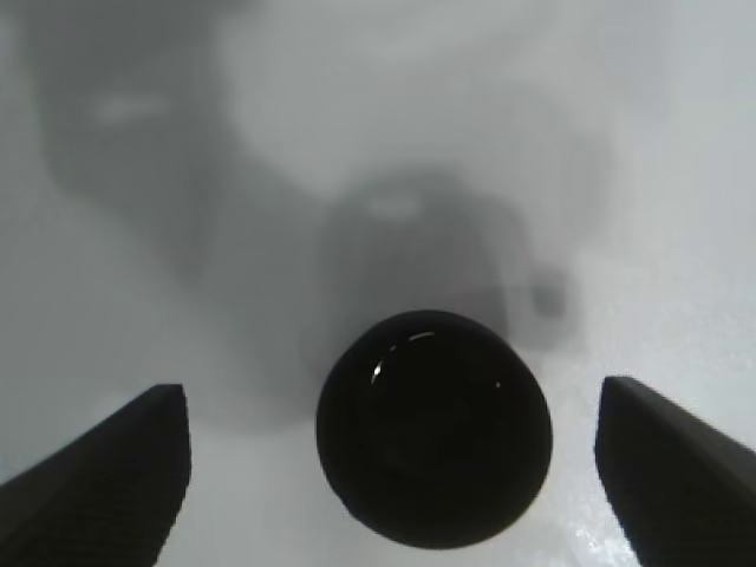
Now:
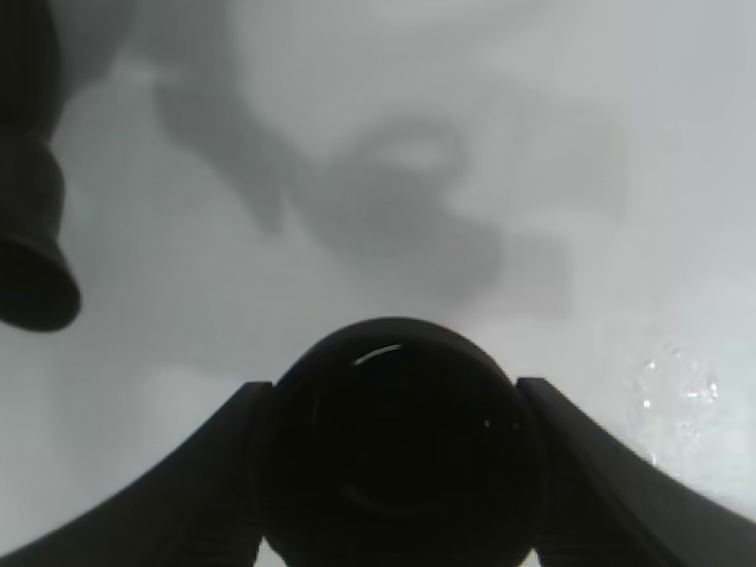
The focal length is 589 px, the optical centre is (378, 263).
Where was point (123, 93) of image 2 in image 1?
out of view
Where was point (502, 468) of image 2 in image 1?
on the gripper
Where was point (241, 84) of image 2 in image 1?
out of view
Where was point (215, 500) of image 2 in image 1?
on the gripper
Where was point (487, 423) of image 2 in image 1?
on the gripper
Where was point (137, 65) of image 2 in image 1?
out of view
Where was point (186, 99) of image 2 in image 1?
out of view
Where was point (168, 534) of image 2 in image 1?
on the gripper
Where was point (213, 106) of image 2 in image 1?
out of view
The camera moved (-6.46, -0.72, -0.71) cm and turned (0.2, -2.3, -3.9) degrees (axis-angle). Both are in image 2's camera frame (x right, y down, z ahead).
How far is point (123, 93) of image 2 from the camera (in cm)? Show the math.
Same point in image 1: out of view, so can't triangulate
Estimated depth ≈ 20.4 cm
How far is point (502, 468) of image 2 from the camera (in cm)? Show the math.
Same point in image 1: it moves with the camera, so can't triangulate
Estimated depth ≈ 9.8 cm
